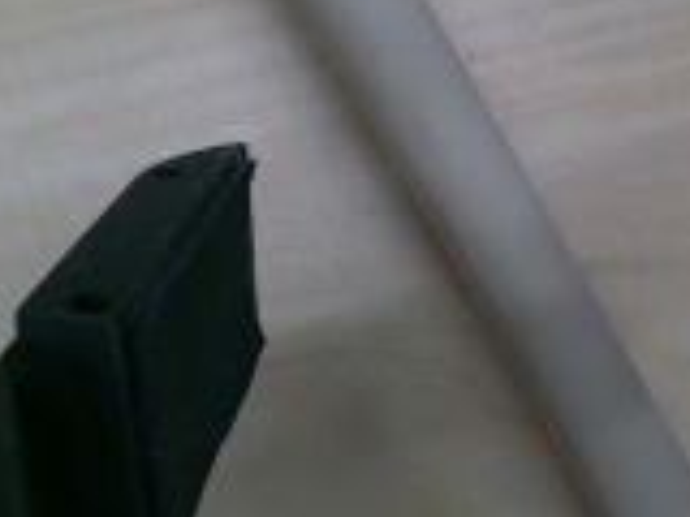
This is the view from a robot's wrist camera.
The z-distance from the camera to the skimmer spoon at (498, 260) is 4.5in.
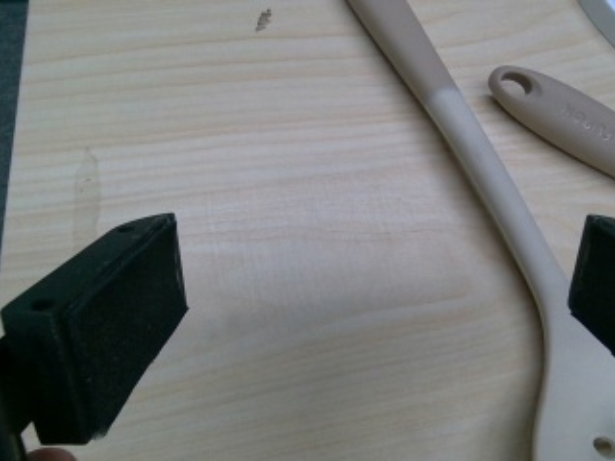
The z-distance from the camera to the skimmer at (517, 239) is 5.9in.
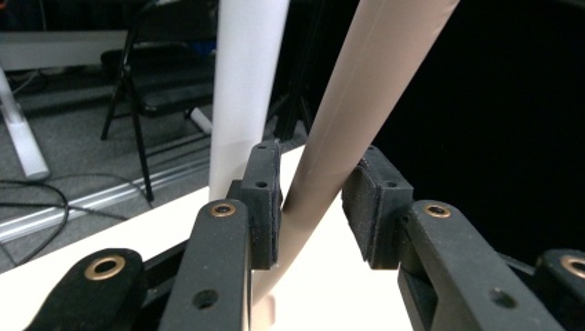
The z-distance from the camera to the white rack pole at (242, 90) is 4.3in.
